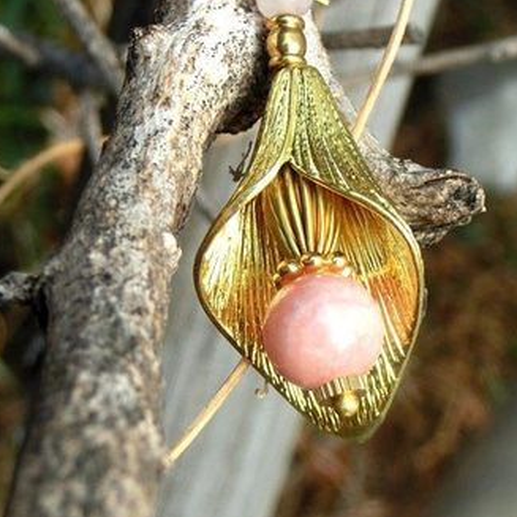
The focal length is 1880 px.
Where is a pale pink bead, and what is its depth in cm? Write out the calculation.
Position in the image: (323, 329)
Endpoints: (263, 343), (380, 316)
Size in the image = sqrt((380 - 263)**2 + (343 - 316)**2) = 120 px
Actual size ~ 1.0 cm
Depth = focal length * actual size / size in the image = 1880 * 1.0 / 120 = 15.7 cm
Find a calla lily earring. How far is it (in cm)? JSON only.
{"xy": [309, 225], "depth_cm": 16.4}
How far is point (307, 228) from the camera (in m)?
0.164
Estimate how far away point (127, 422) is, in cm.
12.5
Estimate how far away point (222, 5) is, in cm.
15.4
